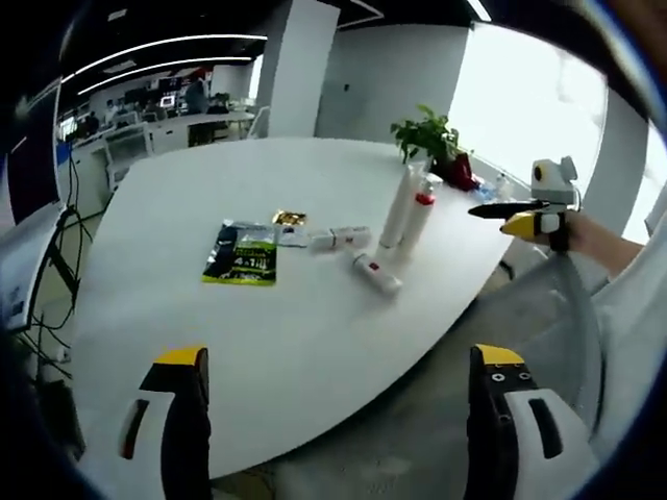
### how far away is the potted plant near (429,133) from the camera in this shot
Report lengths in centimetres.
Depth: 89.8 centimetres.

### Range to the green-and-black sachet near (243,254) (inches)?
13.6 inches from the camera.

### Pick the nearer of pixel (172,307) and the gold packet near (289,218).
Pixel (172,307), by the look of it.

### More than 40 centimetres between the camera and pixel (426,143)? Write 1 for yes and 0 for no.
1

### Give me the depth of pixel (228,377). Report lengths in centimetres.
Approximately 19.4 centimetres.

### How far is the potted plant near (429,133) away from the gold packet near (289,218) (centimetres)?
approx 86.1 centimetres

